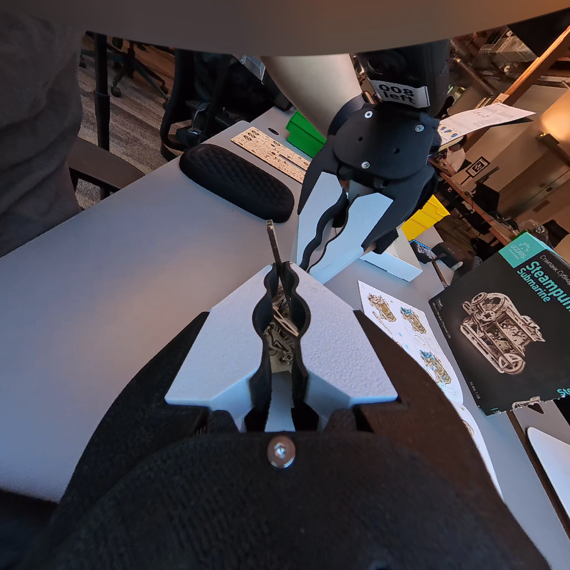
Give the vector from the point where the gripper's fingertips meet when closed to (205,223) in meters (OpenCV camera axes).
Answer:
(-0.098, -0.064, 0.147)

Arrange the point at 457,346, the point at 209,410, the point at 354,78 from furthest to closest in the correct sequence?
the point at 457,346, the point at 354,78, the point at 209,410

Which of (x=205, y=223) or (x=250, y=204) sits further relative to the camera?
(x=250, y=204)

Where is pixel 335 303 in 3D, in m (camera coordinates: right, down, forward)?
(0.021, 0.008, 0.100)

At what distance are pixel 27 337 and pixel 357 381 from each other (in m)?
0.203

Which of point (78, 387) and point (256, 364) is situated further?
point (78, 387)

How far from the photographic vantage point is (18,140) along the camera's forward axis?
182 millimetres

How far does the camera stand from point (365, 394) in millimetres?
65

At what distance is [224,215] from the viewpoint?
1.081ft

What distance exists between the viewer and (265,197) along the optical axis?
14.59 inches

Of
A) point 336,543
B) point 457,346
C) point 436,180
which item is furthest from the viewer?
point 457,346

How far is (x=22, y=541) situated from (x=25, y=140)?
25.4cm

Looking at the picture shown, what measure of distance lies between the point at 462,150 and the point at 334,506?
202.87 inches

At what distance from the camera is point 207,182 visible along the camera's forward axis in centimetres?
34.2

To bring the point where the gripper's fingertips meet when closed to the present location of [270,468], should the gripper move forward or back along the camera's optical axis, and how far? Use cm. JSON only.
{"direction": "back", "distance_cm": 10.5}

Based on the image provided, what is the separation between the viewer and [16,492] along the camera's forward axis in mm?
115

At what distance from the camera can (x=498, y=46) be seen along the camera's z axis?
14.993 ft

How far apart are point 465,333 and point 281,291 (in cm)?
34.3

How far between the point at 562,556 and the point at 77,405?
44.6 centimetres

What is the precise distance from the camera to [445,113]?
451.2cm

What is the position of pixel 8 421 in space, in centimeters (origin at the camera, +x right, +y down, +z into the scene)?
(-14.7, 7.2, 12.7)

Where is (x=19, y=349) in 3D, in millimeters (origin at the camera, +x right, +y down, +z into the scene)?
(-163, 40, 147)

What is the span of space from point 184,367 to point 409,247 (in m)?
0.530

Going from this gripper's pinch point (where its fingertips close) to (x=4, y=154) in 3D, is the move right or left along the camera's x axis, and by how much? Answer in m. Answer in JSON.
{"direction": "left", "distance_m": 0.205}

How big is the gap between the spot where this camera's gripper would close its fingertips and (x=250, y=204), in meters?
0.233

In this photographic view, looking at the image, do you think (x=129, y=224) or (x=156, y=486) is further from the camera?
(x=129, y=224)

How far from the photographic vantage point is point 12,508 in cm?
10.2
